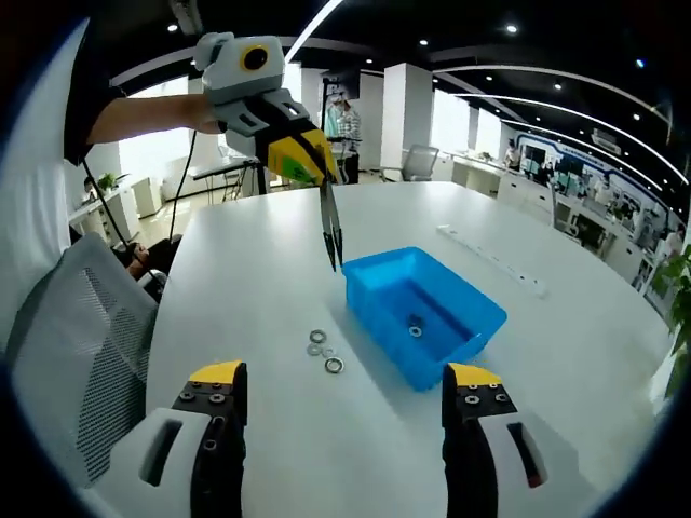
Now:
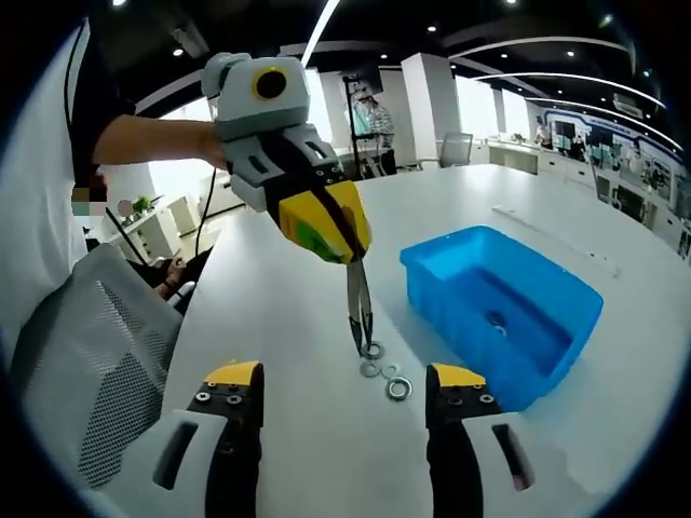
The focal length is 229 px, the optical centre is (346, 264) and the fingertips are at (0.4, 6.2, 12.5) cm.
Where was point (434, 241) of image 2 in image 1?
[370, 257]
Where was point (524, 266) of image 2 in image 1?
[444, 282]
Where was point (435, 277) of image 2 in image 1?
[366, 287]
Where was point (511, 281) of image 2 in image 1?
[433, 293]
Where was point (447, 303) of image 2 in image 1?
[375, 307]
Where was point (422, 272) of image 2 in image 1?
[357, 282]
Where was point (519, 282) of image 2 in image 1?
[440, 295]
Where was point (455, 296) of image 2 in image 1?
[383, 301]
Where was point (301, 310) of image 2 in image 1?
[262, 304]
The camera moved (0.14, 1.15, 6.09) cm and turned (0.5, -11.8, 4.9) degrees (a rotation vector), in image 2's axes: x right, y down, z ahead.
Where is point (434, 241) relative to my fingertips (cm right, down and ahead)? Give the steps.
In image 1: (370, 257)
Lens distortion: too large to triangulate
Depth ≈ 21.1 cm
Right of the camera ≈ 8.6 cm
Down from the camera ≈ -2.2 cm
Offset = (right, down, depth) − fingertips = (8.6, -2.2, 21.1) − (0.4, 6.2, 12.5) = (8.2, -8.4, 8.6) cm
Between the fingers? no
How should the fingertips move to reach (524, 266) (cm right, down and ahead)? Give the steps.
In image 1: (444, 282)
Lens distortion: too large to triangulate
Depth ≈ 17.8 cm
Right of the camera ≈ 17.7 cm
Down from the camera ≈ 0.2 cm
Offset = (right, down, depth) − fingertips = (17.7, 0.2, 17.8) − (0.4, 6.2, 12.5) = (17.3, -6.0, 5.3) cm
Between the fingers? no
